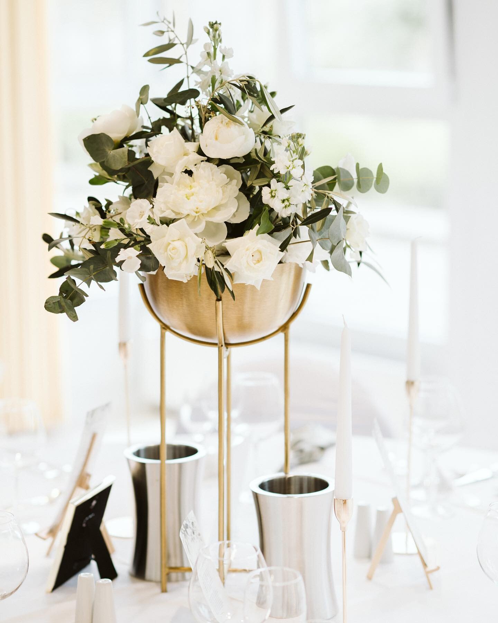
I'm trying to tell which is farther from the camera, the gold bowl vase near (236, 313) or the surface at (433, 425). It's the surface at (433, 425).
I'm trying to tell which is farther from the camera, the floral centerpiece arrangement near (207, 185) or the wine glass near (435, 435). It's the wine glass.
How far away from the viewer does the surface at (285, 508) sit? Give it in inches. Looks like 65 inches.
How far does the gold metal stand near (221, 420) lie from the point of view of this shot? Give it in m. I'd estimate 1.72 meters.
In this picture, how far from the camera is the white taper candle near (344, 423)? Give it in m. The camera is 1.57 meters from the white taper candle near (344, 423).
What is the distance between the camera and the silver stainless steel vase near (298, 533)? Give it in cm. Around 166 centimeters.
